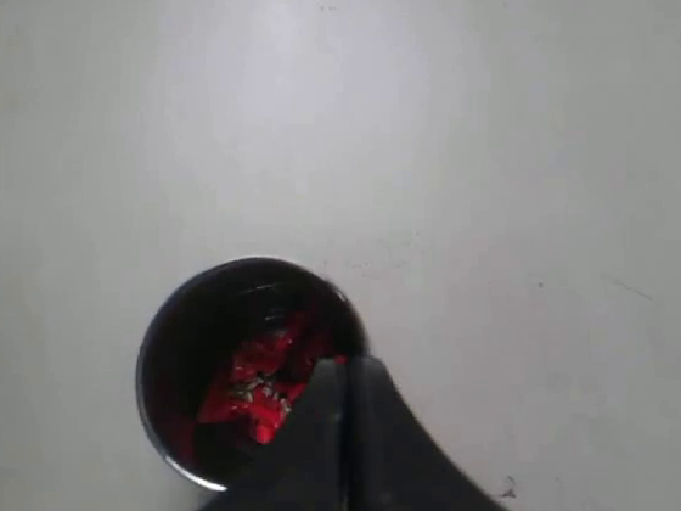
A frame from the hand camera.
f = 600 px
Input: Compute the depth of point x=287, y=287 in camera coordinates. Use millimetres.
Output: 199 millimetres
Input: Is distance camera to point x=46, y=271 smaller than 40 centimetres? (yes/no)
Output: yes
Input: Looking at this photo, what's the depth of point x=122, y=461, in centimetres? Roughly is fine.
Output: 24 centimetres
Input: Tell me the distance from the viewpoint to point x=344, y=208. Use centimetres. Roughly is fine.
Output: 27 centimetres
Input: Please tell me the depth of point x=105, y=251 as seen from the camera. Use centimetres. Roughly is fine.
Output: 26 centimetres
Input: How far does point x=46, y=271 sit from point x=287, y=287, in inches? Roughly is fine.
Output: 5 inches
